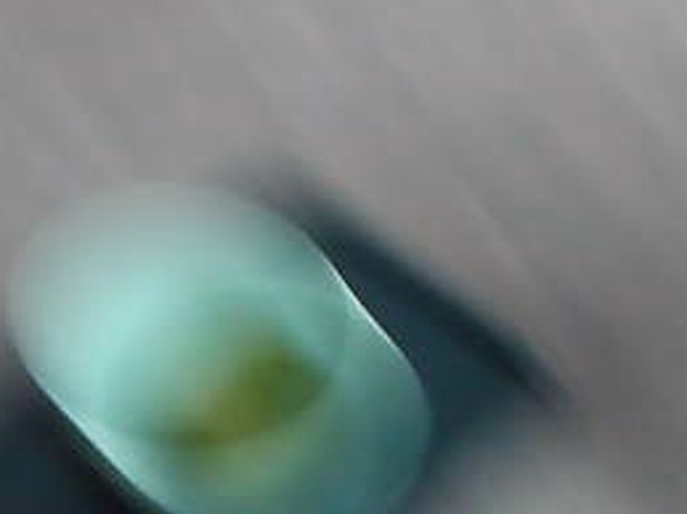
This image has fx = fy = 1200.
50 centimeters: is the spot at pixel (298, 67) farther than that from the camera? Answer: Yes.
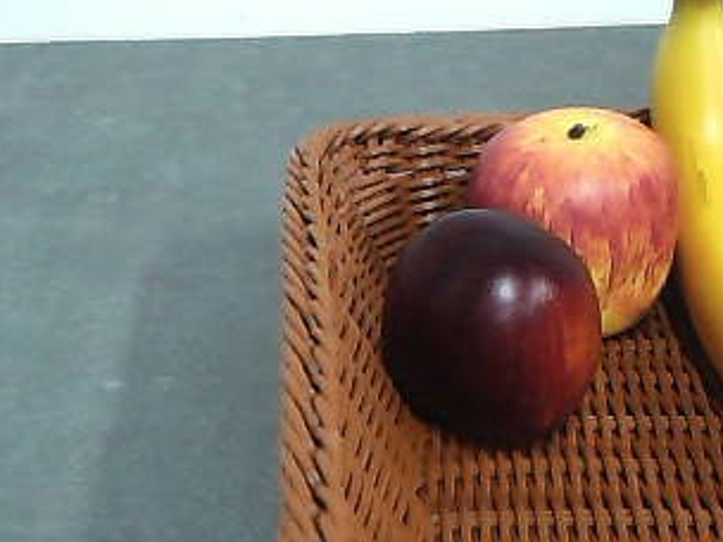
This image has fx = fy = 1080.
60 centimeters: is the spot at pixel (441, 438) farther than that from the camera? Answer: No.
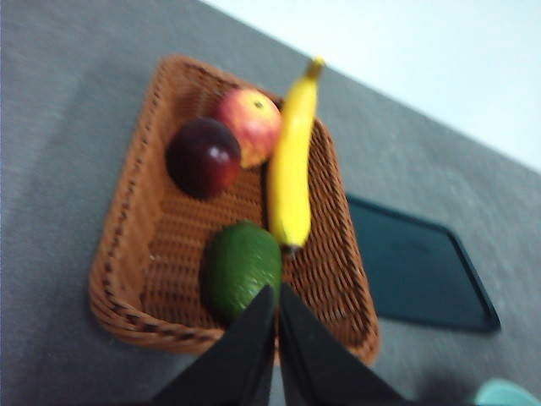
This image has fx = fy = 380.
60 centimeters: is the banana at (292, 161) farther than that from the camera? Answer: No.
